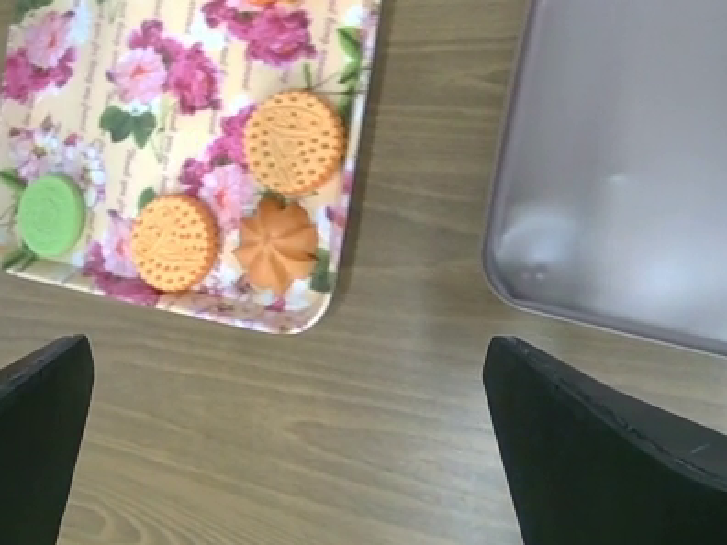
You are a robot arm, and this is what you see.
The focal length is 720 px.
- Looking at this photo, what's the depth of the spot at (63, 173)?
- 0.375 m
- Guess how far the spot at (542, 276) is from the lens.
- 0.297 m
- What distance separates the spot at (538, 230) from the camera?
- 0.297 m
